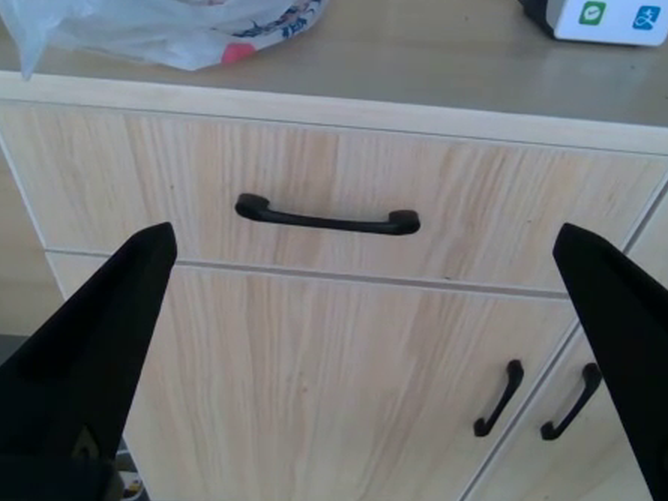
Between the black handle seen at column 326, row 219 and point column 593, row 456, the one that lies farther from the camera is point column 593, row 456.
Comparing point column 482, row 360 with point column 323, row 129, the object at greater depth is point column 482, row 360.
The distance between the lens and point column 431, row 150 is 0.309m.
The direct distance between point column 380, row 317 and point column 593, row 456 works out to 0.328m.
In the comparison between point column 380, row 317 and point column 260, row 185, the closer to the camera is point column 260, row 185.
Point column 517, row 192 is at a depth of 0.326m.
